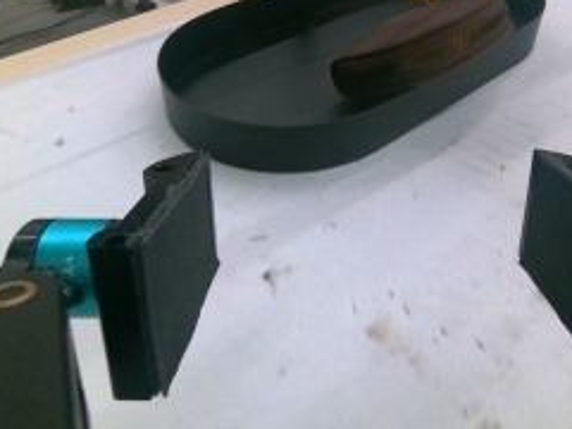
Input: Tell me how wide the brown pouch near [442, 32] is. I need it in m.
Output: 0.039 metres
